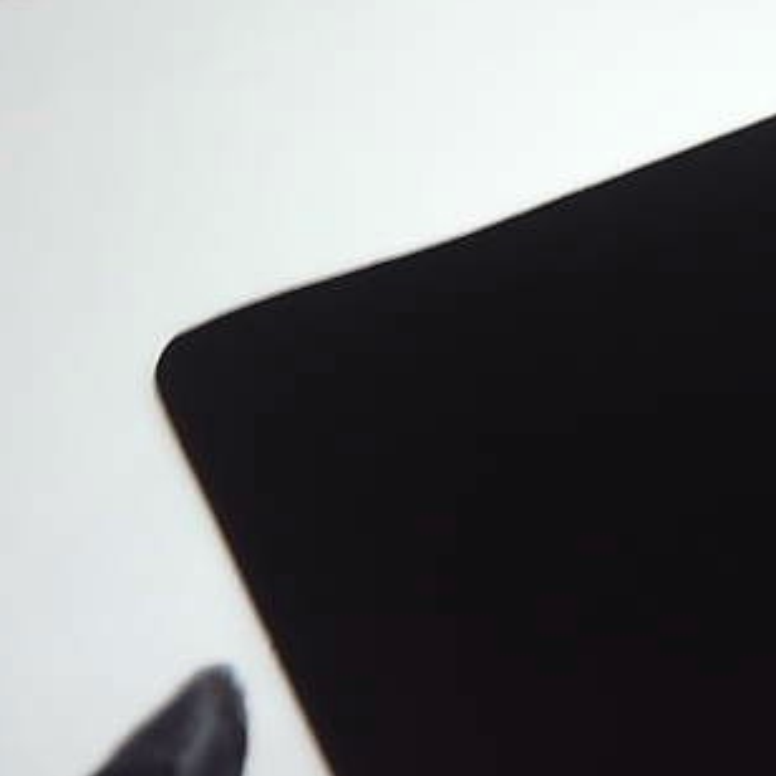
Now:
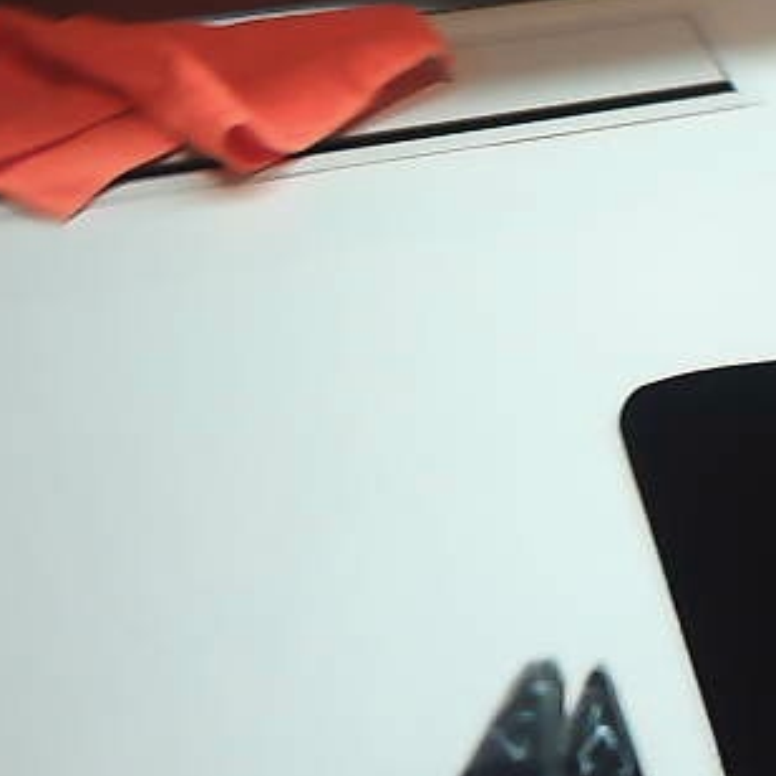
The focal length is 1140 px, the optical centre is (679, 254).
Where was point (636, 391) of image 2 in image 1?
[169, 346]
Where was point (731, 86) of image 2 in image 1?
out of view
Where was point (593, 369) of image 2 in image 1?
[110, 315]
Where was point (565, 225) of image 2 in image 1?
[48, 116]
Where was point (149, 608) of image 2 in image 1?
out of view
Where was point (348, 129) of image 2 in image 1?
out of view
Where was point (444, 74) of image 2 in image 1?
out of view
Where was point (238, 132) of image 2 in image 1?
out of view
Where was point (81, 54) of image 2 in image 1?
out of view
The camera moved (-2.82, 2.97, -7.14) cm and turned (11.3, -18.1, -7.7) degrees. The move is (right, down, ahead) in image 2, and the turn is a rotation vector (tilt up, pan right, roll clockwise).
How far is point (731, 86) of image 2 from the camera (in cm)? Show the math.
In image 1: out of view, so can't triangulate
Depth by eye ≈ 61.2 cm
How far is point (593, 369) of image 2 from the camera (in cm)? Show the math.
In image 1: (110, 315)
Lens distortion: small
Corrected for the turn = (110, 315) rotated by (-11.3, 18.1, 7.7) degrees = (485, 480)
Parallax in y = 480 - 369 = 111 px
Pixels from centre = 480 - 254 = 226 px
Depth = (focal length · move down - pixels from centre · move ahead) / parallax = (1140 · 2.97 - 226 · (-7.14)) / 111 = (3385.8 - (-1613.64)) / 111 = 4999.44 / 111 = 45.0 cm
